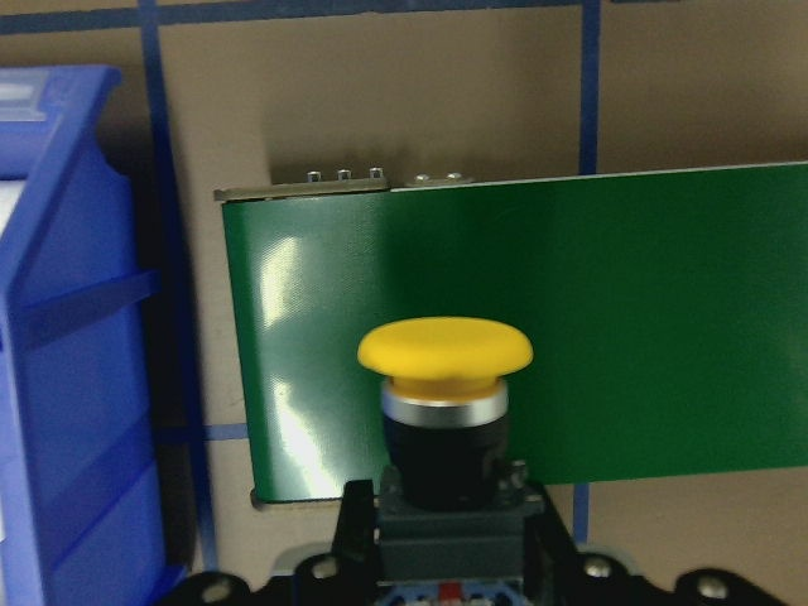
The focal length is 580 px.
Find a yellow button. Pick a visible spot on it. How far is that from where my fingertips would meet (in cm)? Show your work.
Where the fingertips would meet: at (452, 514), depth ≈ 16.0 cm
Yellow button: at (436, 359), depth ≈ 14.6 cm
Ahead = object depth - fingertip depth = 14.6 - 16.0 = -1.4 cm
Right of the fingertips ≈ -0.5 cm
Down from the fingertips ≈ -4.4 cm
Straight-line distance = sqrt(ahead^2 + right^2 + down^2) = sqrt((-1.4)^2 + (-0.5)^2 + (-4.4)^2) = 4.6 cm
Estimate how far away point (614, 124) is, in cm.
31.0
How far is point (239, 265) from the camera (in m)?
0.25
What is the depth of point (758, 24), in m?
0.30
